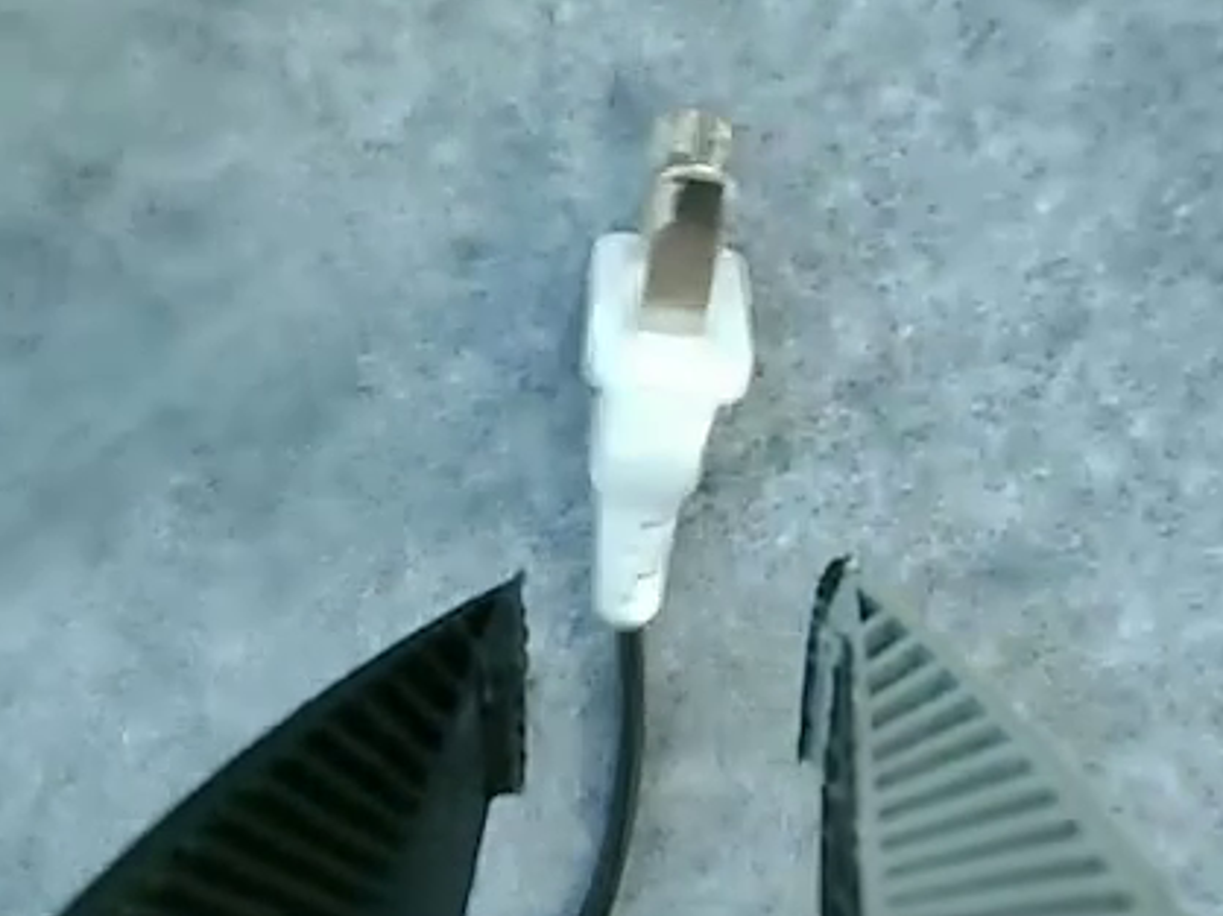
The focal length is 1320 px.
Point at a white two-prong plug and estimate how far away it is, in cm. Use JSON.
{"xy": [665, 373], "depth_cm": 13.1}
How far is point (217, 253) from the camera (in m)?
0.137
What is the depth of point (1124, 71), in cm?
12.7
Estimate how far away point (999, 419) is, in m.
0.144
